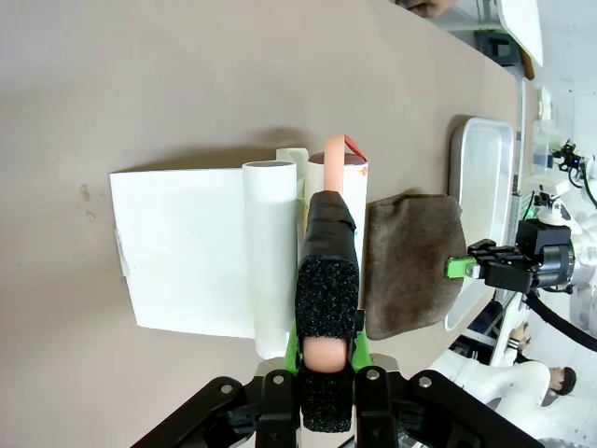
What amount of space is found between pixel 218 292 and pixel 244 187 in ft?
0.217

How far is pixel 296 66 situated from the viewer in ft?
0.817

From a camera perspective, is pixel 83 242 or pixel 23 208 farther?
pixel 83 242

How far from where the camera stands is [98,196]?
0.578ft

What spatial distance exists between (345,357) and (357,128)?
0.253 meters

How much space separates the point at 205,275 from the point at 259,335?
1.78 inches

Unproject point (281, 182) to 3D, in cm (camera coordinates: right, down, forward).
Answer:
(-0.8, -2.1, 15.4)

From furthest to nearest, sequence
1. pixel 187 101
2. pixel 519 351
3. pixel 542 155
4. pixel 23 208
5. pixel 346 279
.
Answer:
1. pixel 519 351
2. pixel 542 155
3. pixel 187 101
4. pixel 23 208
5. pixel 346 279

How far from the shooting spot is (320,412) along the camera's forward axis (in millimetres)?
104

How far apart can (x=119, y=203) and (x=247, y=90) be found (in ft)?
0.386

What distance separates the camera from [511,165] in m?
0.630

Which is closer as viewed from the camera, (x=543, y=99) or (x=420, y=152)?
(x=420, y=152)

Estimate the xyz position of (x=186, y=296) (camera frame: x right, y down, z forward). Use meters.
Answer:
(-0.068, 0.040, 0.193)

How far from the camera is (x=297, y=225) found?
167 mm

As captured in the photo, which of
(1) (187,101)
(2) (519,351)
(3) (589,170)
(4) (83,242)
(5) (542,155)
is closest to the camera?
(4) (83,242)

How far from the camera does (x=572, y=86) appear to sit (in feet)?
7.777

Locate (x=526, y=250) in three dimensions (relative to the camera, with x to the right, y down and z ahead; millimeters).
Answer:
(295, 28, 371)

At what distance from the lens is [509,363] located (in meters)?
2.080

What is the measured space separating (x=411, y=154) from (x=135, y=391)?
374 millimetres

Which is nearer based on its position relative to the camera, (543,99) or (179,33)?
(179,33)

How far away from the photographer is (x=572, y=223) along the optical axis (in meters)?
0.359

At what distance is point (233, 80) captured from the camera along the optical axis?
218 mm

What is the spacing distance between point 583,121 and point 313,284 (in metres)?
3.773
